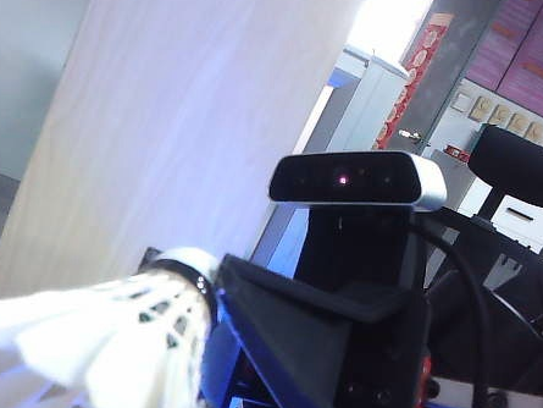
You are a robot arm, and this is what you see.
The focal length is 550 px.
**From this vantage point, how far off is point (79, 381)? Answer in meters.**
Roughly 0.083 m from the viewpoint.

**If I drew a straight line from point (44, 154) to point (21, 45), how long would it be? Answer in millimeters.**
Looks like 172 mm.

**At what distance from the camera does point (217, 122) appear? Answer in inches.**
Its depth is about 17.8 in.

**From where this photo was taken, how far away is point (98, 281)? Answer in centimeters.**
It's roughly 48.6 cm from the lens.

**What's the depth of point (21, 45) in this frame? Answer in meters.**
Depth: 0.547 m.

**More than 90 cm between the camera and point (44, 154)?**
Nope.

